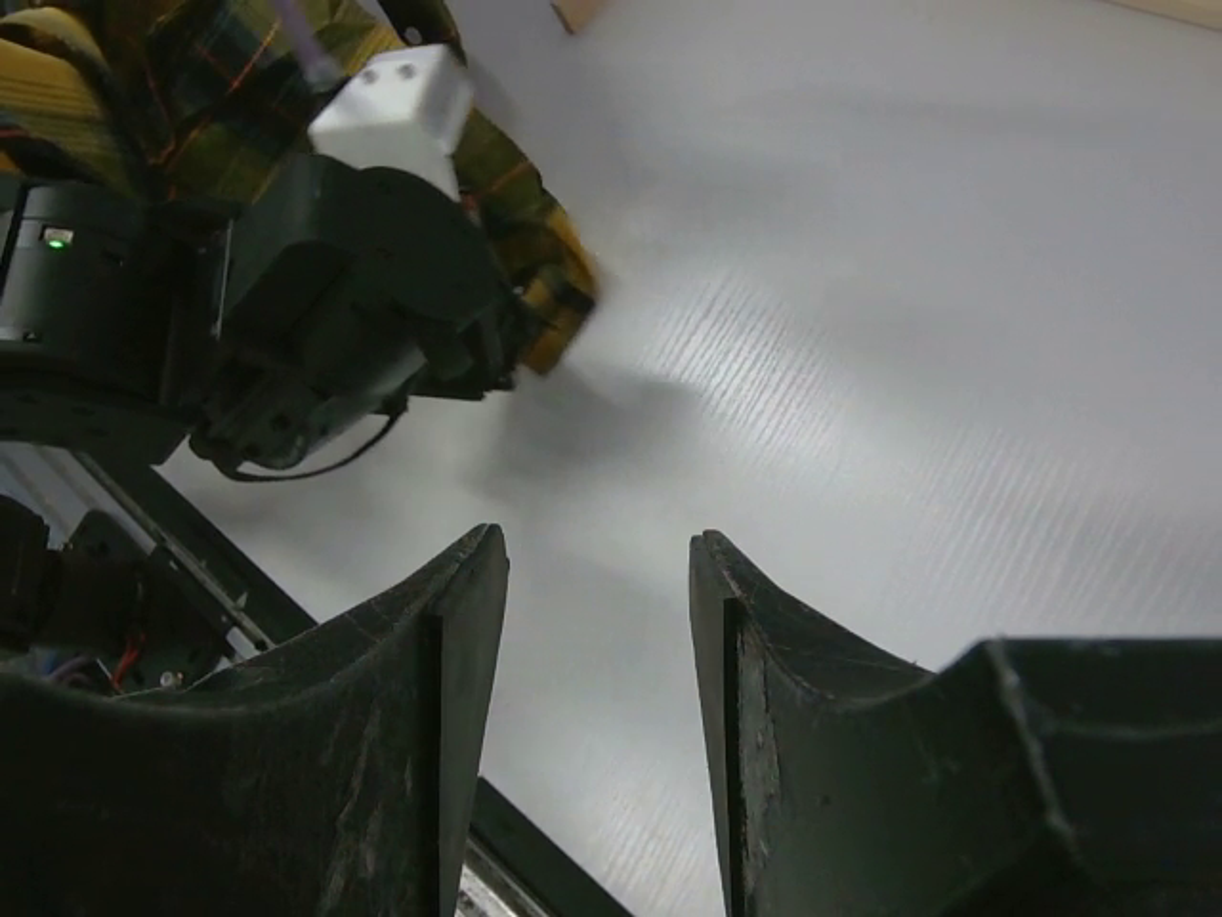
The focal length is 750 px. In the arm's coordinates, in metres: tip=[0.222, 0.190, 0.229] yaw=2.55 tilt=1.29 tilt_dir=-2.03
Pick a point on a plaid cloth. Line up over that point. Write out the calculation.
Plaid cloth: at (159, 100)
Spot straight below the gripper: (821, 656)
Offset right in the image ≈ -0.276 m
Offset up in the image ≈ 0.270 m
Image right, in the arm's axes = (cos(yaw), sin(yaw)) = (cos(2.55), sin(2.55)) = (-0.830, 0.558)
Image up, in the arm's axes = (-sin(yaw), cos(yaw)) = (-0.558, -0.830)
Move = offset right × image right + offset up × image up = -0.276 × (-0.830, 0.558) + 0.270 × (-0.558, -0.830) = (0.078, -0.378) m
Target = tip + move = (0.222, 0.190) + (0.078, -0.378) = (0.300, -0.188) m
Length of the move = √(0.078² + (-0.378)²) = 0.386 m
Already lined up (within 0.02 m)? 0.386 ≥ 0.02, so no
